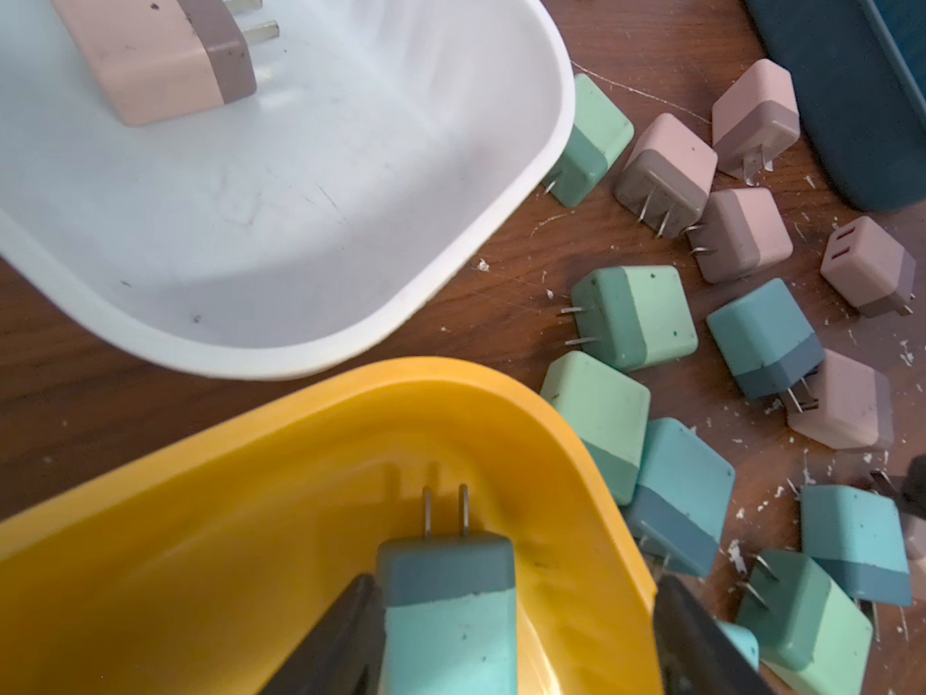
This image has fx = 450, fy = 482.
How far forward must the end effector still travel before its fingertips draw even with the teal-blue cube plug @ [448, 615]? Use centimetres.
1.8 cm
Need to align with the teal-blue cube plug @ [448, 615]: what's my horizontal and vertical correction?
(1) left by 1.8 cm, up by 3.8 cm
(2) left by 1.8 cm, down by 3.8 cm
(2)
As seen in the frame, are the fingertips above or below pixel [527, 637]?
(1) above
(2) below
(1)
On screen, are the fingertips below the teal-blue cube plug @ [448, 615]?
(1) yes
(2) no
(2)
